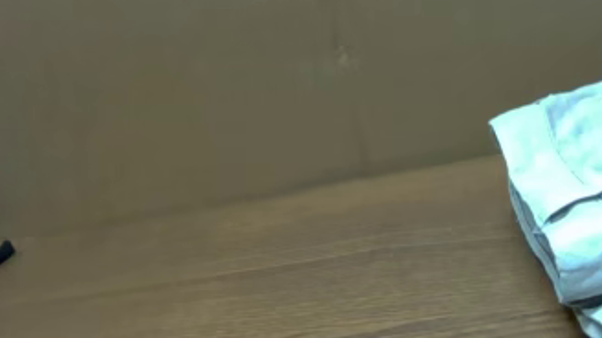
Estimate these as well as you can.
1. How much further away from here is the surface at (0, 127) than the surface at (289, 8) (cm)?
roughly 11.9cm
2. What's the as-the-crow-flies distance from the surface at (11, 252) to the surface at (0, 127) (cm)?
roughly 15.3cm
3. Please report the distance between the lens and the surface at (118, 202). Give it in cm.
roughly 72.3cm
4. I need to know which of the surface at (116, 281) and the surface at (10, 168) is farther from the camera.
the surface at (10, 168)
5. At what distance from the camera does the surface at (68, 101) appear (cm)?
roughly 66.8cm
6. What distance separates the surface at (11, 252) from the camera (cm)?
roughly 73.6cm
